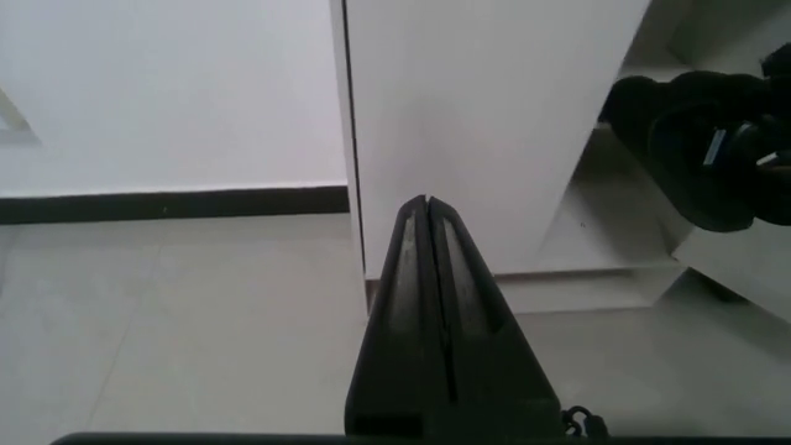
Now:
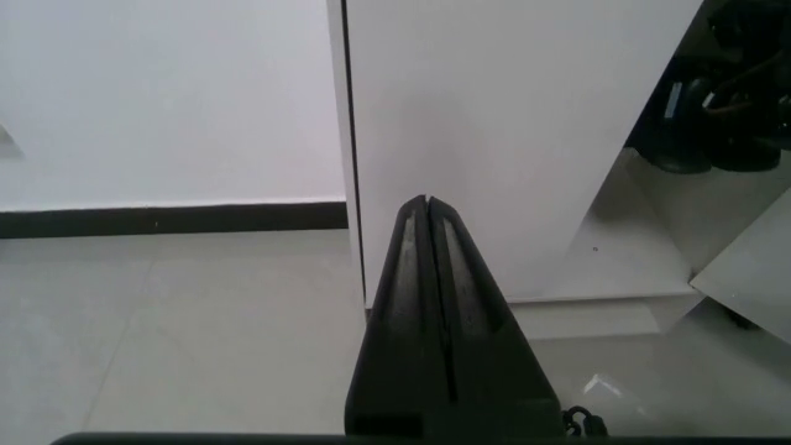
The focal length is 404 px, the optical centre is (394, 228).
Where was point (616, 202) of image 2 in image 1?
[602, 182]
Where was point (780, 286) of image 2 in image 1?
[751, 251]
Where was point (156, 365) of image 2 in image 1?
[167, 340]
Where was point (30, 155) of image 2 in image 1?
[46, 142]
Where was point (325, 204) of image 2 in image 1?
[327, 188]
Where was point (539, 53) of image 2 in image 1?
[518, 28]
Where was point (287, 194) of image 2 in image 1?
[290, 179]
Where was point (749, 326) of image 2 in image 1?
[733, 299]
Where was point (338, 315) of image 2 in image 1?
[339, 293]
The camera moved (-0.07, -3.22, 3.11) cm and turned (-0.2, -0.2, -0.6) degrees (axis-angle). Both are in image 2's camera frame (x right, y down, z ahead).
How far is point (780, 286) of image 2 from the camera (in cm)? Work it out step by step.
In image 1: (751, 251)
Lens distortion: small
With the camera's turn undone = (751, 251) rotated by (0.2, 0.2, 0.6) degrees = (753, 253)
Disparity in y = 253 − 286 = -33 px
Pixels from centre = 253 − 228 = 25 px
Depth = (focal length × move down − pixels from centre × move ahead) ÷ disparity = (404 × (-3.22) − 25 × 3.11) ÷ (-33) = (-1300.88 − 77.75) ÷ (-33) = -1378.63 ÷ (-33) = 41.8 cm
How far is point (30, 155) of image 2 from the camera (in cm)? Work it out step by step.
In image 1: (46, 142)
Lens distortion: small
With the camera's turn undone = (46, 142) rotated by (0.2, 0.2, 0.6) degrees = (49, 137)
Disparity in x = 49 − 30 = 19 px
Pixels from centre = 49 − 394 = -345 px
Depth = (focal length × move right − pixels from centre × move ahead) ÷ disparity = (404 × (-0.07) − (-345) × 3.11) ÷ 19 = (-28.28 − (-1072.95)) ÷ 19 = 1044.67 ÷ 19 = 55.0 cm
